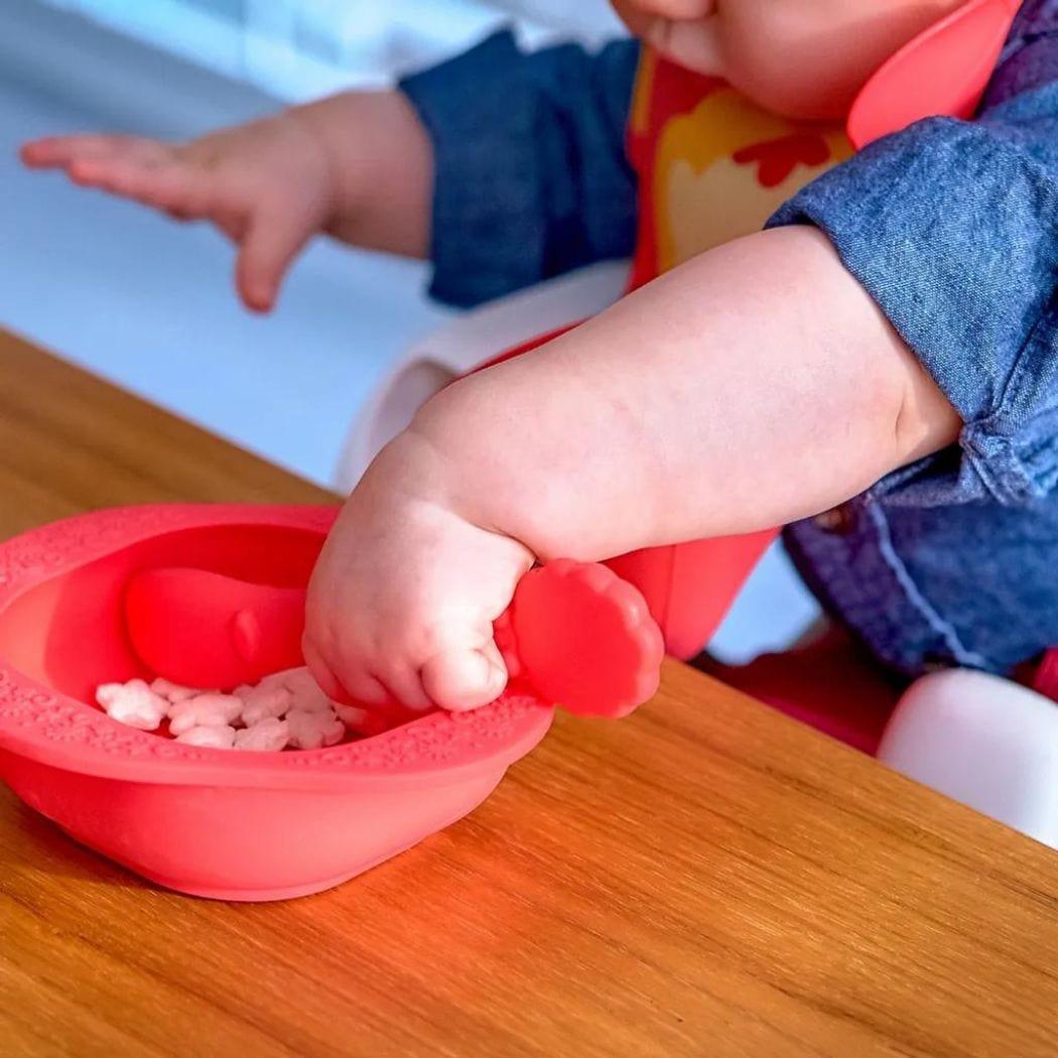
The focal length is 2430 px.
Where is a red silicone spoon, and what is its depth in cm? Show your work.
Location: (535, 635)
Edge pixels: (129, 622), (662, 648)
Span in the image = sqrt((662 - 129)^2 + (648 - 622)^2) = 534 px
True span ≈ 12.5 cm
Depth = focal length * true span / span in the image = 2430 * 12.5 / 534 = 56.9 cm
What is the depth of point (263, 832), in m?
0.55
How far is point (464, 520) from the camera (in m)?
0.57
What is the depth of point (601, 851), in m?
0.59
